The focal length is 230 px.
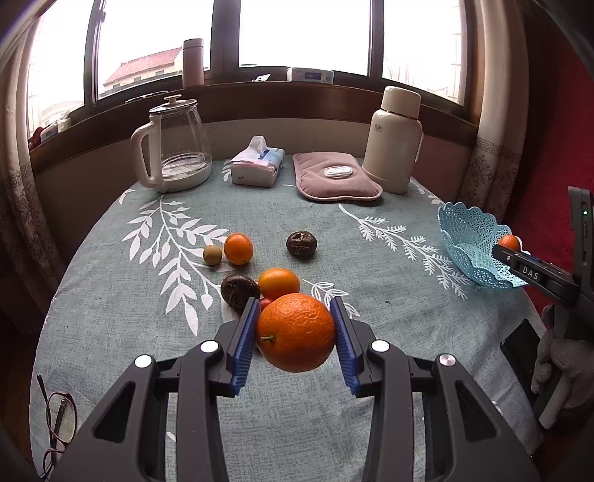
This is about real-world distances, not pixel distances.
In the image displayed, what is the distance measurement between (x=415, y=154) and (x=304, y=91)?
35.5 cm

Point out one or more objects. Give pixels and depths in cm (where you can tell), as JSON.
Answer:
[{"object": "tissue pack", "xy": [258, 167], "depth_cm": 43.5}, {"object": "cream thermos", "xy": [393, 141], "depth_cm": 42.0}, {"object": "glass kettle", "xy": [174, 145]}]

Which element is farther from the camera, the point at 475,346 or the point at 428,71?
the point at 428,71

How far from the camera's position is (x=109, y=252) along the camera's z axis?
27.0 cm

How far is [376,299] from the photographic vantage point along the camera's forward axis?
254mm

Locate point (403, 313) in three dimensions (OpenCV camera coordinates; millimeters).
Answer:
(126, 80, 236)

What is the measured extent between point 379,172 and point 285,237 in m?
0.292

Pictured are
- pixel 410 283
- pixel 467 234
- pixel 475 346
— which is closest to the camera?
pixel 475 346

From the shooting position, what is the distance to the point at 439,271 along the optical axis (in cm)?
29.1

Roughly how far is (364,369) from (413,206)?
0.452m

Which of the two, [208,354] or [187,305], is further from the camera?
[187,305]

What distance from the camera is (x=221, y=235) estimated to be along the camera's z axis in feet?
1.077

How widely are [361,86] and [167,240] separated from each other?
2.554 feet

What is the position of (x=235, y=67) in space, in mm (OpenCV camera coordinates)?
(-197, -590, 569)

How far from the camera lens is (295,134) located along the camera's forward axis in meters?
0.622

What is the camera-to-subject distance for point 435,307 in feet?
0.793

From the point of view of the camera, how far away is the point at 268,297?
22.9 cm

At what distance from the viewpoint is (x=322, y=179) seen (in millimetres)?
435
